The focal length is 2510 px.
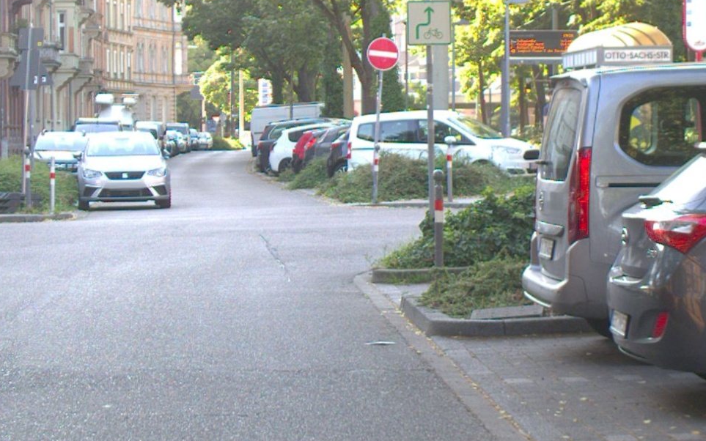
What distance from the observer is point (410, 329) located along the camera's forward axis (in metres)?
18.1

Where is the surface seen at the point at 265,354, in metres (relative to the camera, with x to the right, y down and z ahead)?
(-0.57, 0.87, 16.34)

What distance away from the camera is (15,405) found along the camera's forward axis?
13.5 metres

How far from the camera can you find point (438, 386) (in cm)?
1459

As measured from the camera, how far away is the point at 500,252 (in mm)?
22953

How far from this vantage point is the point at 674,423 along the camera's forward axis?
12838mm

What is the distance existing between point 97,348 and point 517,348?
110 inches

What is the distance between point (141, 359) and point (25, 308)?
387 cm

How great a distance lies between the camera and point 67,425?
1283 cm

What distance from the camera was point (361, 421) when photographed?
13.0 metres

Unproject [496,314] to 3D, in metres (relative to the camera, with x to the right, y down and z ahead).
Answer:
(1.00, 0.65, 17.65)

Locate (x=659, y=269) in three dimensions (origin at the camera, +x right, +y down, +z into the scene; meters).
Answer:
(1.56, 0.25, 12.93)

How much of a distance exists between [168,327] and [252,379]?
11.4 ft

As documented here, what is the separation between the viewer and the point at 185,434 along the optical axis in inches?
489

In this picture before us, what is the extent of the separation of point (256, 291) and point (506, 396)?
767 centimetres

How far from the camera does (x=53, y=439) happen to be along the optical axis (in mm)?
12195
